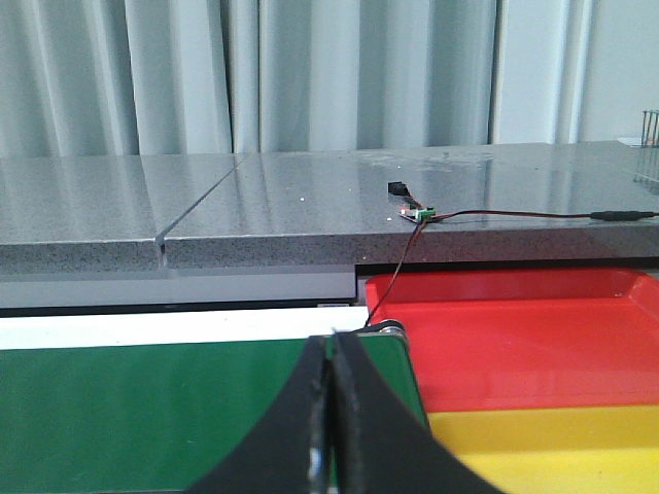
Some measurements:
Operator: how far is the yellow plastic tray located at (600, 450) in front of gripper along the direction its pointing
Answer in centimeters.
Robot: 19.4 cm
Operator: Please state the horizontal and vertical adjustment that aligns the gripper's axis with the yellow plastic tray. Answer in centimeters.
Robot: Right: 19.3 cm, down: 20.3 cm
